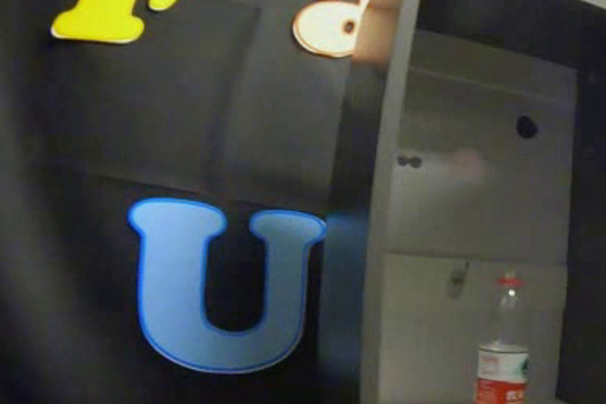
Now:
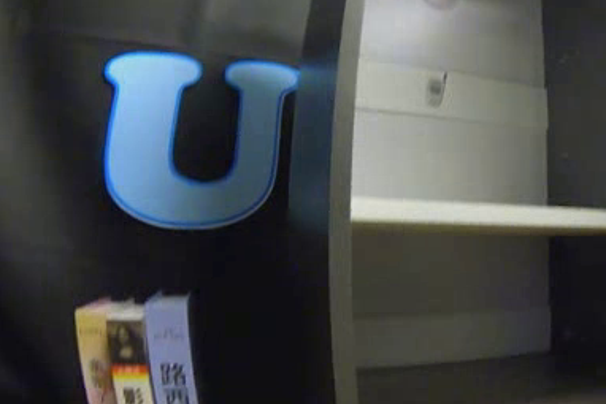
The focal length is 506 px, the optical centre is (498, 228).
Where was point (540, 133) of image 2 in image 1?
[556, 317]
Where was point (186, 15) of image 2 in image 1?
[206, 151]
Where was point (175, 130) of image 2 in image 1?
[204, 281]
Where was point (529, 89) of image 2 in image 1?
[551, 265]
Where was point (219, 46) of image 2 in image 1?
[243, 192]
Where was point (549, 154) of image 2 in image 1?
[562, 341]
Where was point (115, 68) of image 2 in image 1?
[138, 216]
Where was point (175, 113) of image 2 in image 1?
[203, 263]
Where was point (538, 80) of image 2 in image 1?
[561, 251]
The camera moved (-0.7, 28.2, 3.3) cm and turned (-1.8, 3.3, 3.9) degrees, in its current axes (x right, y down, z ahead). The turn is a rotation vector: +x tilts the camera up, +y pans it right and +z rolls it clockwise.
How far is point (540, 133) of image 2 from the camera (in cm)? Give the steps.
Match in image 1: (556, 317)
Lens distortion: too large to triangulate
Depth ≈ 77.0 cm
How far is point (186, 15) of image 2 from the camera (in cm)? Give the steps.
Match in image 1: (206, 151)
Lens distortion: too large to triangulate
Depth ≈ 67.1 cm
